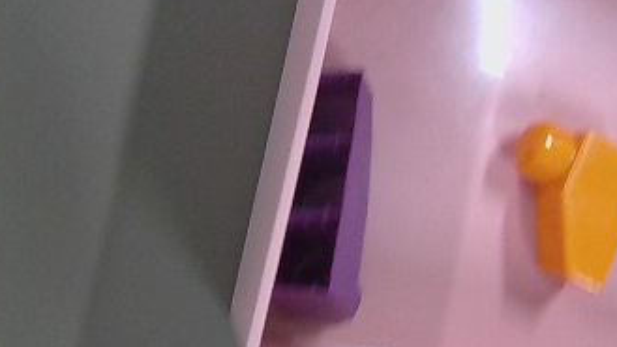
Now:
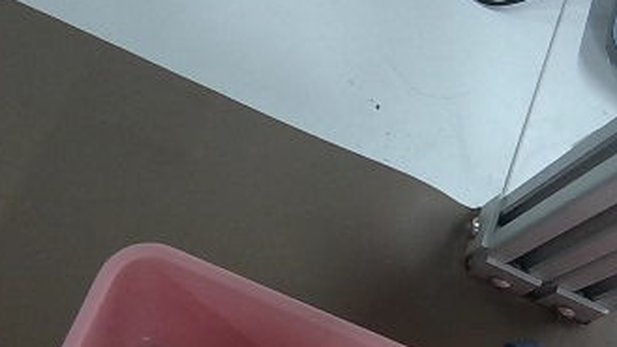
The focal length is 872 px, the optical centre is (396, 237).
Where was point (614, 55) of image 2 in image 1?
out of view
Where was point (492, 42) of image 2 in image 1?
out of view
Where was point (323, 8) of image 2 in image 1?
out of view
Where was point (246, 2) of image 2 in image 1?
out of view
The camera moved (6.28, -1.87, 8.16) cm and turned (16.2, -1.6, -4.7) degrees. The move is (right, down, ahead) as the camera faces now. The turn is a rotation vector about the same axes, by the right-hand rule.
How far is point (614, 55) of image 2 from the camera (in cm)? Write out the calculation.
Match in image 1: out of view, so can't triangulate
Depth by eye ≈ 57.6 cm
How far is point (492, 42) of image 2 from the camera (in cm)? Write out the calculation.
Match in image 1: out of view, so can't triangulate
Depth by eye ≈ 55.3 cm
